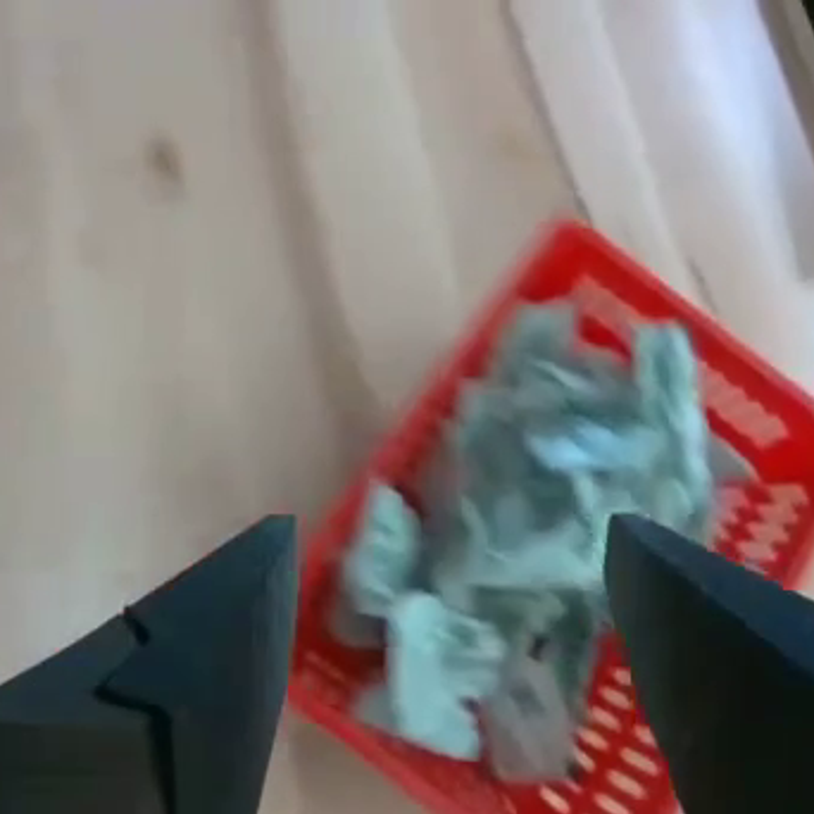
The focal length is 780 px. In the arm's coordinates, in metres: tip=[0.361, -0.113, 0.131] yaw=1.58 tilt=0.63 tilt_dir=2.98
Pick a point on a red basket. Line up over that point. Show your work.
Red basket: at (600, 812)
Spot straight below the gripper: (398, 591)
Offset right in the image ≈ 0.057 m
Offset up in the image ≈ -0.056 m
Image right, in the arm's axes = (cos(yaw), sin(yaw)) = (cos(1.58), sin(1.58)) = (-0.009, 1.000)
Image up, in the arm's axes = (-sin(yaw), cos(yaw)) = (-1.000, -0.009)
Move = offset right · image right + offset up · image up = 0.057 · (-0.009, 1.000) + (-0.056) · (-1.000, -0.009) = (0.055, 0.058) m
Goal = tip + move = (0.361, -0.113) + (0.055, 0.058) = (0.416, -0.055) m
Distance to move = √(0.055² + 0.058²) = 0.080 m
Lined up already (within 0.02 m)? 0.080 ≥ 0.02, so no
